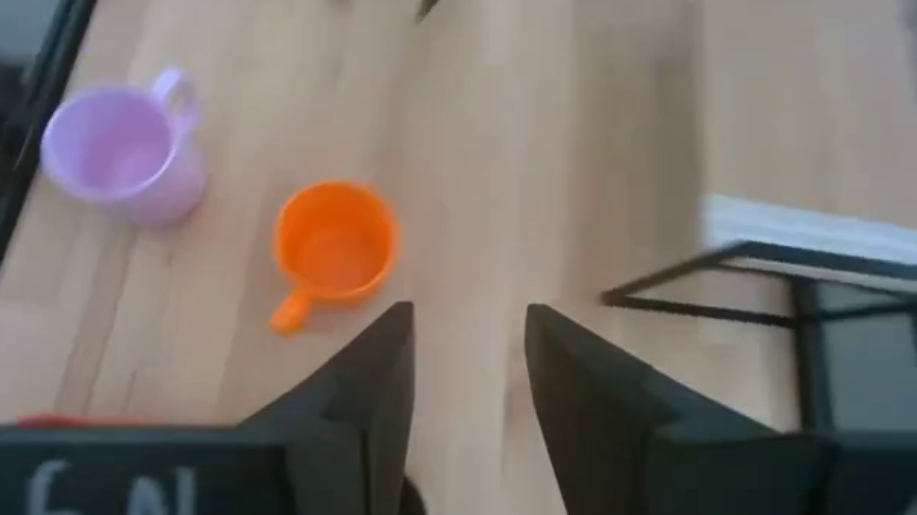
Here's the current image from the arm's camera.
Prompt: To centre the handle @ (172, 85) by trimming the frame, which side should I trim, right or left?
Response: right

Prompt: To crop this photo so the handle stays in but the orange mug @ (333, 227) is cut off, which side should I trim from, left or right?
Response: right

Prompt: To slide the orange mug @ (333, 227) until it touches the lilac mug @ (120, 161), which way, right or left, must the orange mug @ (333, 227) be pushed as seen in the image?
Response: left

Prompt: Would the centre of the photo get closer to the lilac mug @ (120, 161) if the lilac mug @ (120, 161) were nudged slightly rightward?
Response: yes

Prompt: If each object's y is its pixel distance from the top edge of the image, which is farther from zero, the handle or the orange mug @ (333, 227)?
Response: the orange mug

